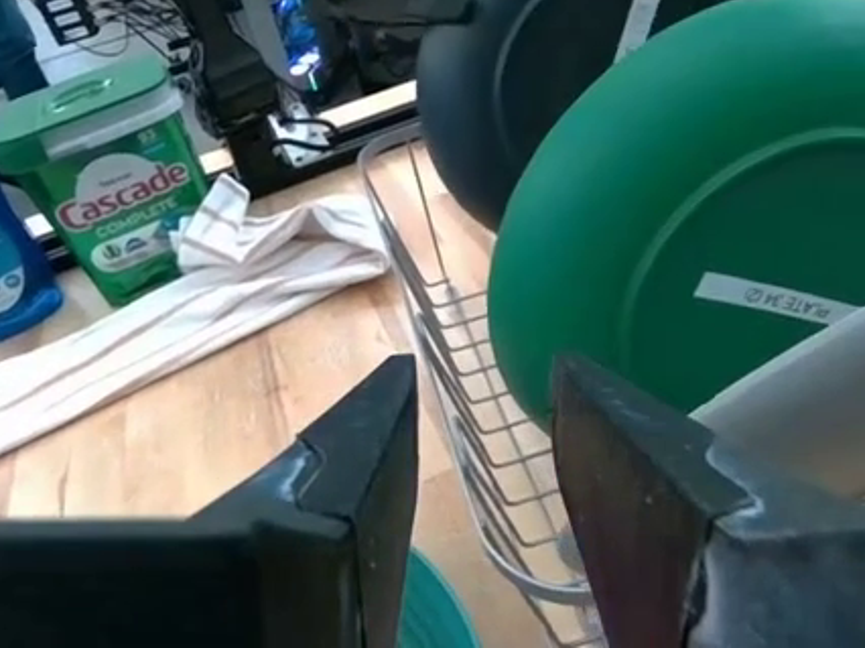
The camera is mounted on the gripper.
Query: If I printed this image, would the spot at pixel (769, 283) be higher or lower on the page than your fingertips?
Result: higher
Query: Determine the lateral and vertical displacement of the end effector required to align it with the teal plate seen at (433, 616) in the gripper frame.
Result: left by 5 mm and down by 212 mm
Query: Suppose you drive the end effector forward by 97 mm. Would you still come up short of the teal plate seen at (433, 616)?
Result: yes
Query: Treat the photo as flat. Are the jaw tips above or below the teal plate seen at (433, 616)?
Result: above
